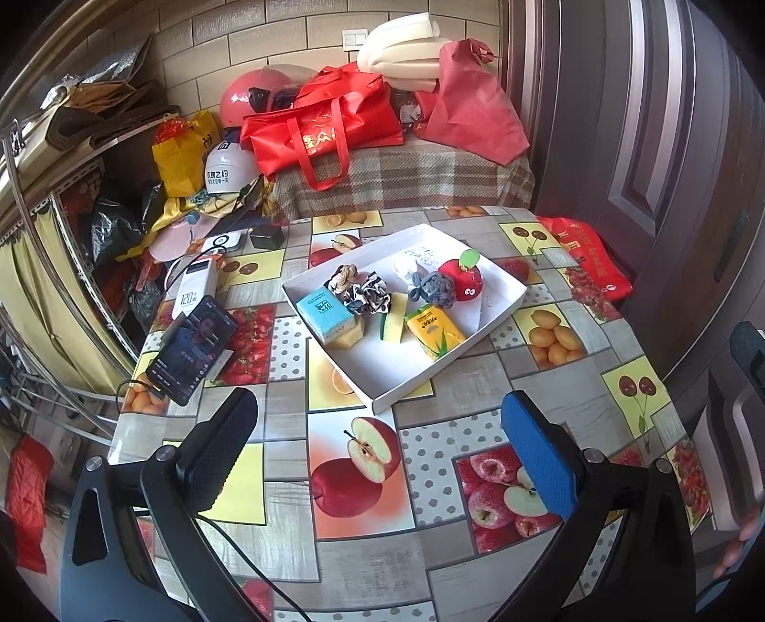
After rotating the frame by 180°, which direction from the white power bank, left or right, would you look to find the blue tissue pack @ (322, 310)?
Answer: left
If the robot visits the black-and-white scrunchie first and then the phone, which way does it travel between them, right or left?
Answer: left
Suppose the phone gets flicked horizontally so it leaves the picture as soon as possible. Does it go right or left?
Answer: left
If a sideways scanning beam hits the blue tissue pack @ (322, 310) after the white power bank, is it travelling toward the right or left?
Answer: right
